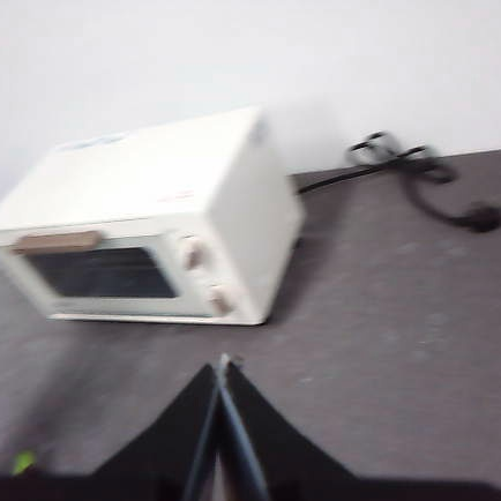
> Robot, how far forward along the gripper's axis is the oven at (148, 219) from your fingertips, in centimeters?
40.8 cm more.
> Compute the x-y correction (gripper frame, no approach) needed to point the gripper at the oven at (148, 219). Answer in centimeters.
You'd move 7.5 cm to the left and 6.9 cm down.
